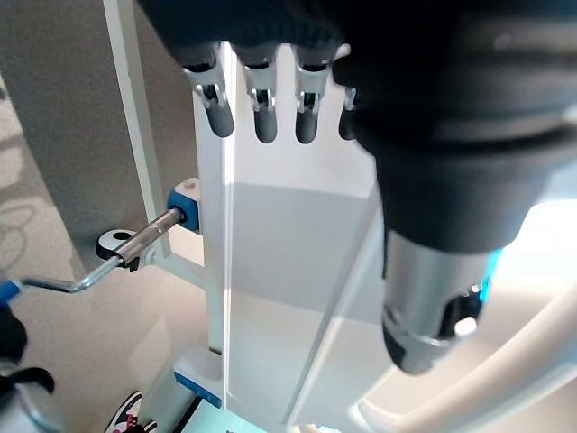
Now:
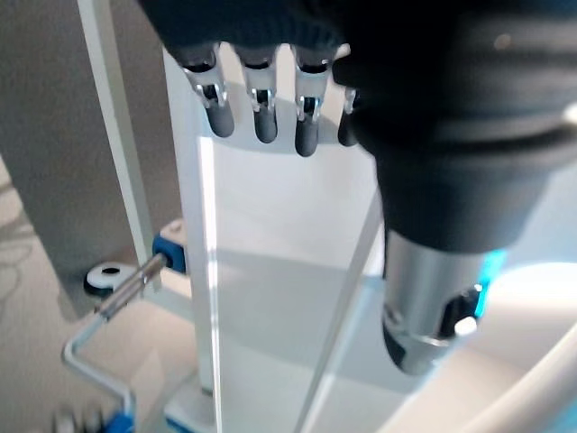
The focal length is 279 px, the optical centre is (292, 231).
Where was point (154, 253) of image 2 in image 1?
[168, 209]
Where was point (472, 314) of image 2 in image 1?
on the gripper
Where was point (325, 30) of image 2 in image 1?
on the gripper
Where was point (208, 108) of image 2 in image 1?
on the gripper
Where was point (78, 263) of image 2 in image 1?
[90, 228]
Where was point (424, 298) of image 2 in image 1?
on the gripper
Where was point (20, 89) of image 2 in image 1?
[34, 48]
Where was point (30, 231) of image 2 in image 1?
[44, 192]
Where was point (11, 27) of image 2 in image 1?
out of view
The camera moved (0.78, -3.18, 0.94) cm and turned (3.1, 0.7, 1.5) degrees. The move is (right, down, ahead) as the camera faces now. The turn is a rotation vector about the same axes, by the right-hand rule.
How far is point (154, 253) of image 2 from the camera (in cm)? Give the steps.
In image 1: (168, 209)
Lens distortion: small
Corrected for the turn = (168, 209) rotated by (-3.1, -0.7, -1.5) degrees = (164, 227)
Shift in y = 227 - 253 = -26 px
Pixels from centre = 227 - 231 = -4 px
Depth = (focal length · move down - pixels from centre · move ahead) / shift = (279 · (-3.18) - (-4) · 0.94) / (-26) = (-887.22 - (-3.76)) / (-26) = -883.46 / (-26) = 34.0 cm
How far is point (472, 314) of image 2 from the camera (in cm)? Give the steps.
In image 1: it moves with the camera, so can't triangulate
Depth ≈ 7.1 cm
